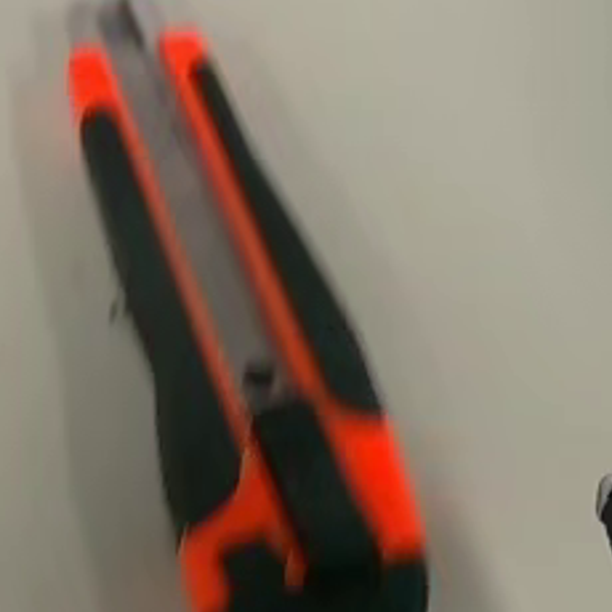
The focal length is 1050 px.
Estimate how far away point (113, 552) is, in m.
0.146
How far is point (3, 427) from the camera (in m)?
0.153
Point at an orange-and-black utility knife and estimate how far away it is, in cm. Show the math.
Position in the image: (286, 472)
Endpoints: (153, 374), (348, 320)
Size in the image = √((348 - 153)² + (374 - 320)²) = 202 px
Actual size ≈ 2.9 cm
Depth = focal length × actual size / size in the image = 1050 × 2.9 / 202 = 15.1 cm
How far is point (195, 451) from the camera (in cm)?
14.4
